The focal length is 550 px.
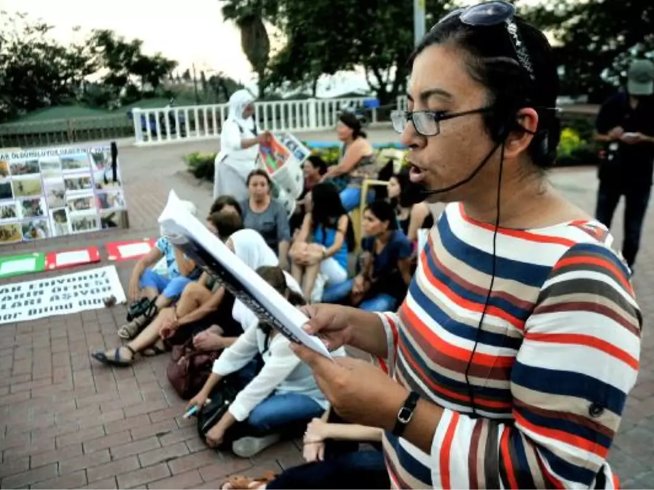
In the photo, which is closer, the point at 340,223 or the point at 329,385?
the point at 329,385

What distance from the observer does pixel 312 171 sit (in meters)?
6.80

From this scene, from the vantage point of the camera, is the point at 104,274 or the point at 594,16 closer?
the point at 104,274

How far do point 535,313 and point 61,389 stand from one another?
12.8 feet

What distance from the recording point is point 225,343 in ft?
12.8

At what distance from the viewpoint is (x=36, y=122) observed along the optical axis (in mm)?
14499

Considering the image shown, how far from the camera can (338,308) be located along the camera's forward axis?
1.48m

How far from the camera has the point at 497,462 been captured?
39.6 inches

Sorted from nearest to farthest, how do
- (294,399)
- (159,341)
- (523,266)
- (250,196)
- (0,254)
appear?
(523,266), (294,399), (159,341), (250,196), (0,254)

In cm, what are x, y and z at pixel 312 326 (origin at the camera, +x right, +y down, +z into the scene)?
(-4, 21, 140)

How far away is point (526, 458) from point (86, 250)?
280 inches

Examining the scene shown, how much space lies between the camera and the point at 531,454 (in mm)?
979

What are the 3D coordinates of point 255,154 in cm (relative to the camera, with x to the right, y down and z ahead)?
(-85, -108, 656)

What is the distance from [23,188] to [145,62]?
432 inches

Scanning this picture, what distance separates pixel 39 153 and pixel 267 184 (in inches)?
149

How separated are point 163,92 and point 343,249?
11.3m

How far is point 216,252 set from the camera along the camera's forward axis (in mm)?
1307

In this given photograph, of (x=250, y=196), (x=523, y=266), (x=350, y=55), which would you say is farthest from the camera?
(x=350, y=55)

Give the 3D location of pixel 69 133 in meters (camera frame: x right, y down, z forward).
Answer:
(-6.11, -2.65, 13.11)

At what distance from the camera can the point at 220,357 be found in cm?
355

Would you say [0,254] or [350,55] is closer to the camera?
[0,254]

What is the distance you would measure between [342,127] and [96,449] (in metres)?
4.28

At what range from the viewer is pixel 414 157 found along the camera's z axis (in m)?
1.20
